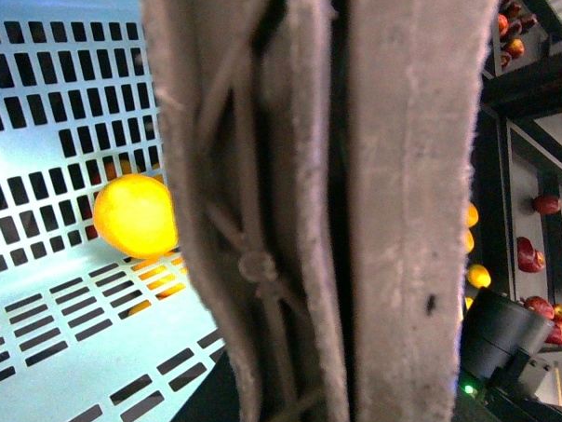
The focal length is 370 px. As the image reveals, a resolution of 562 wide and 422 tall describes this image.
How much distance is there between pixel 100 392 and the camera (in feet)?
0.69

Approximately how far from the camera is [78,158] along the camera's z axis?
28.9 cm

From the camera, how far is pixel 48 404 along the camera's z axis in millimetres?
203

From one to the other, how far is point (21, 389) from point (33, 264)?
0.11 m

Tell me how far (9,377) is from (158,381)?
0.297ft

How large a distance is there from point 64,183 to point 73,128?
0.04 m

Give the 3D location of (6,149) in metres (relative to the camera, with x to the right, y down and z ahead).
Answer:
(-0.196, -0.044, 0.260)

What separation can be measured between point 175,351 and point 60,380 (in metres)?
0.07

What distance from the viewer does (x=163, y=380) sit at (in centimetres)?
21.6

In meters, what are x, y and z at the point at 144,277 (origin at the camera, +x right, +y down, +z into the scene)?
(-0.112, 0.054, 0.302)

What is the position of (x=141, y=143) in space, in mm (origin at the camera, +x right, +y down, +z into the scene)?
(-120, -58, 317)

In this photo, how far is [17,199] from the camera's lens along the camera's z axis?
27.4 centimetres

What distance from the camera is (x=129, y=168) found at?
1.029 ft

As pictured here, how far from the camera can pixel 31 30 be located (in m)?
0.25

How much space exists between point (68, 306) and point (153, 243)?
0.08 m

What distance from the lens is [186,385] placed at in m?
0.21

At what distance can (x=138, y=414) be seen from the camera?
0.20 m

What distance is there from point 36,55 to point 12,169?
83 mm
